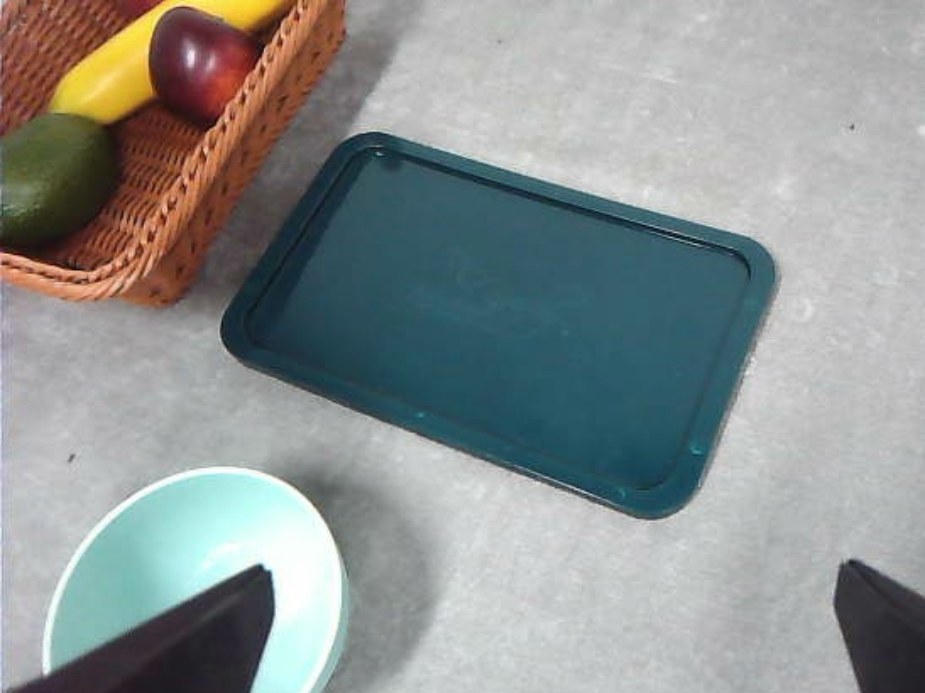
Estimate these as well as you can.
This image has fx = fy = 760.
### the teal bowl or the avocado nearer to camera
teal bowl

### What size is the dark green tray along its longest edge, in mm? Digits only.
271

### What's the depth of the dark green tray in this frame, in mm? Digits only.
402

